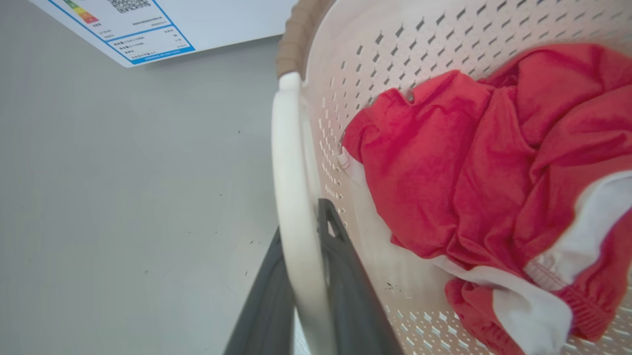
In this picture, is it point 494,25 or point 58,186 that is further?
point 58,186

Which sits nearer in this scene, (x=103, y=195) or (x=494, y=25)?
(x=494, y=25)

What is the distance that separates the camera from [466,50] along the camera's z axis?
0.166m

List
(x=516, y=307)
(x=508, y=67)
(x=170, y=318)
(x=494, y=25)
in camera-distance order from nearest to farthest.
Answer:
(x=516, y=307) < (x=494, y=25) < (x=508, y=67) < (x=170, y=318)

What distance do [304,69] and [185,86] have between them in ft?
0.649

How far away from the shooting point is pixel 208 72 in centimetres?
23.7

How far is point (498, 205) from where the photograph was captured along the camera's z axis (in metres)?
0.164

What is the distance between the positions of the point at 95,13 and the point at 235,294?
0.823ft

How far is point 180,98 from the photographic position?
0.238 m

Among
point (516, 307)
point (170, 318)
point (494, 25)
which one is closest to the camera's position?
point (516, 307)

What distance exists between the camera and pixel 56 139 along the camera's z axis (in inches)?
9.79

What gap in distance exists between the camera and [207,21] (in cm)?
20.6

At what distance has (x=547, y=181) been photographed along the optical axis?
0.476ft

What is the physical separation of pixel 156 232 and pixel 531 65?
1.109 ft

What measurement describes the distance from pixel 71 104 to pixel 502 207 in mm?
409

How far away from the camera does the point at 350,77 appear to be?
15.1cm

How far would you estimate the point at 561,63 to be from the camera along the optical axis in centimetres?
15.6

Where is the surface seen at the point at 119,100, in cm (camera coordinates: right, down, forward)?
(-19.9, -7.1, 24.4)

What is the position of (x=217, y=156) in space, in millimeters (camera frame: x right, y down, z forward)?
(-91, -13, 230)

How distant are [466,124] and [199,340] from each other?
11.68 inches

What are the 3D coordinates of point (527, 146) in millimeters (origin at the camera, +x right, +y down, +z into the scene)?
(140, -15, 155)

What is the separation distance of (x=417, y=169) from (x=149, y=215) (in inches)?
9.77

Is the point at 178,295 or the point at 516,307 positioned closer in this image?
the point at 516,307
